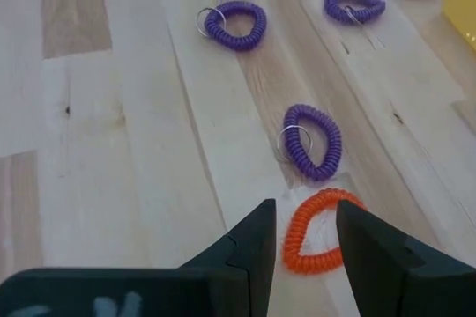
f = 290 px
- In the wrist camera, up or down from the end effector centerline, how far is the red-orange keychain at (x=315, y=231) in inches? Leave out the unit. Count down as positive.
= 1.7
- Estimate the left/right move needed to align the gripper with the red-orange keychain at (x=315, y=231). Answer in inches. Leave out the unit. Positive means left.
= -0.4
